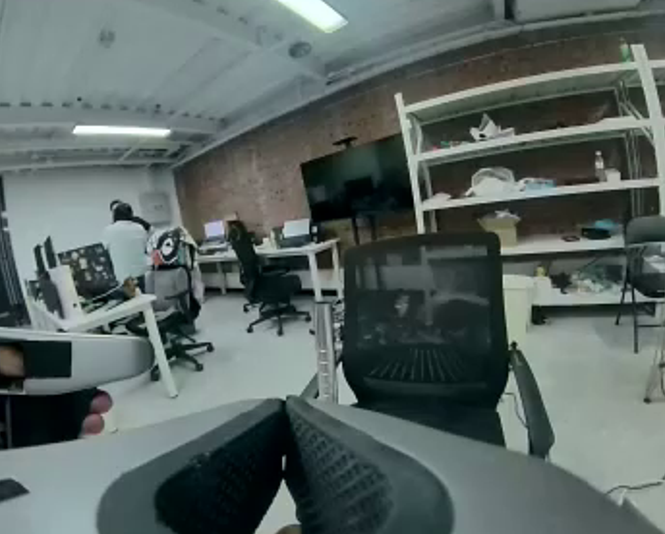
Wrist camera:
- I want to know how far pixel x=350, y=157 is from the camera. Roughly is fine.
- About 121 in.
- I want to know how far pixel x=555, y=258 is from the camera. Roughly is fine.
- About 104 in.
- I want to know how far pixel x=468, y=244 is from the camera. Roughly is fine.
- About 34 in.
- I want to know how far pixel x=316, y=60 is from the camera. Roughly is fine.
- About 121 in.
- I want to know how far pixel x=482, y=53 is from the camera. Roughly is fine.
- About 100 in.
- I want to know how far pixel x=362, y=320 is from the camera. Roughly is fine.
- About 38 in.
